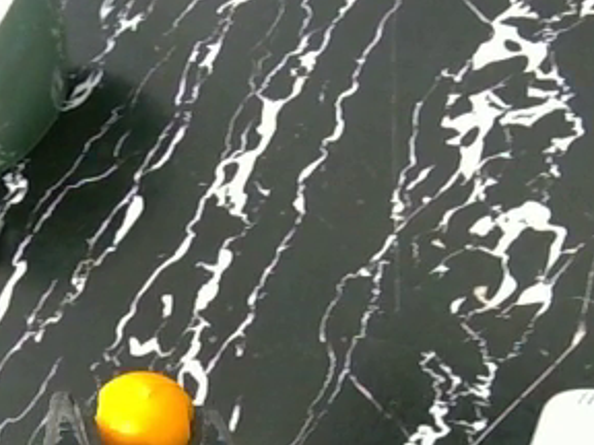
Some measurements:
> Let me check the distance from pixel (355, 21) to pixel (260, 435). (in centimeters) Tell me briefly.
Straight-line distance, pixel (355, 21) to pixel (260, 435): 20.0 centimetres.
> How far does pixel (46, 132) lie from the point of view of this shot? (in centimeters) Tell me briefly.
Pixel (46, 132) lies at roughly 46.4 centimetres from the camera.
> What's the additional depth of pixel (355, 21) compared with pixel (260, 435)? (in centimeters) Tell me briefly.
In this image, pixel (355, 21) is behind pixel (260, 435) by roughly 11.0 centimetres.
